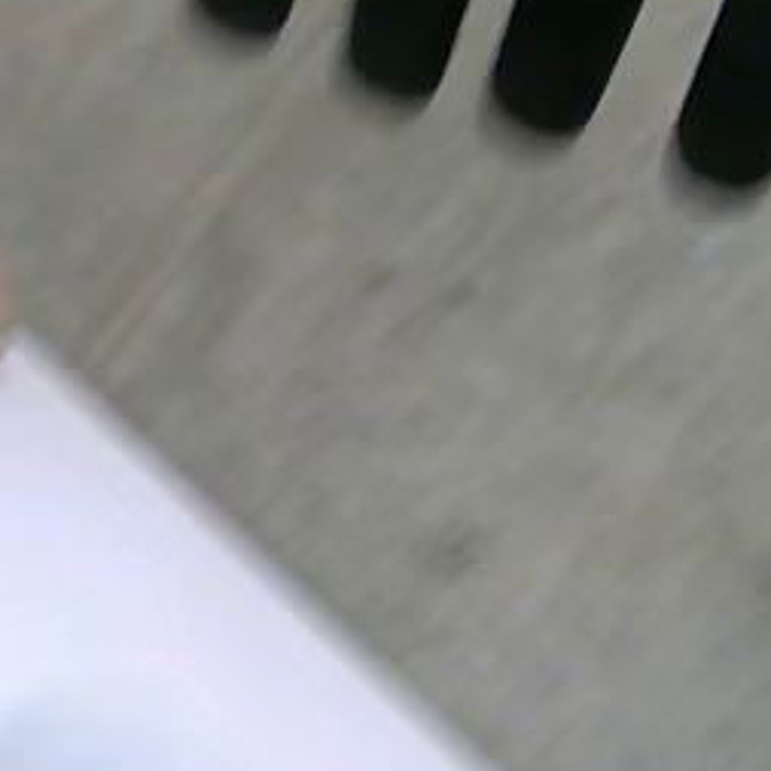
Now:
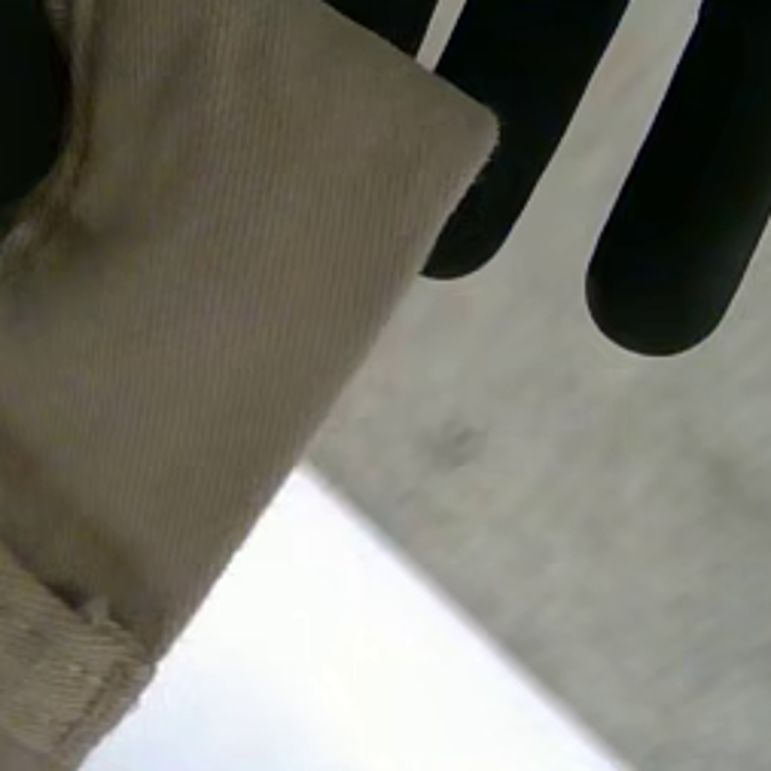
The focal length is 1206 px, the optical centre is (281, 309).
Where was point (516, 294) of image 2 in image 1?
[527, 377]
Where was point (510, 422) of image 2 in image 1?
[521, 522]
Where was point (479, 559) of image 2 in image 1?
[485, 685]
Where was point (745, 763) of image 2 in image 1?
out of view
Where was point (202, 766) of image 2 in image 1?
out of view
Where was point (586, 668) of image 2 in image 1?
out of view
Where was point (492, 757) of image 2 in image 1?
out of view
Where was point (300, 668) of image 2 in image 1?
out of view
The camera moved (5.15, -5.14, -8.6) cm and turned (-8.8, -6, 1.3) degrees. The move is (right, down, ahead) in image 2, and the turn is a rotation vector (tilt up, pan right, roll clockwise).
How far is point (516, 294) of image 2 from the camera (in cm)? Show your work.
Match in image 1: (527, 377)
Lens distortion: small
With the camera's turn undone = (527, 377) rotated by (8.8, 6, -1.3) degrees = (663, 183)
Parallax in x = 663 − 516 = 147 px
Pixels from centre = 663 − 281 = 382 px
Depth = (focal length × move right − pixels from centre × move ahead) ÷ parallax = (1206 × 5.15 − 382 × (-8.6)) ÷ 147 = (6210.9 − (-3285.2)) ÷ 147 = 9496.1 ÷ 147 = 64.6 cm
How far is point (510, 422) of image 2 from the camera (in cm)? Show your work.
Match in image 1: (521, 522)
Lens distortion: small
With the camera's turn undone = (521, 522) rotated by (8.8, 6, -1.3) degrees = (654, 331)
Parallax in x = 654 − 510 = 144 px
Pixels from centre = 654 − 281 = 373 px
Depth = (focal length × move right − pixels from centre × move ahead) ÷ parallax = (1206 × 5.15 − 373 × (-8.6)) ÷ 144 = (6210.9 − (-3207.8)) ÷ 144 = 9418.7 ÷ 144 = 65.4 cm
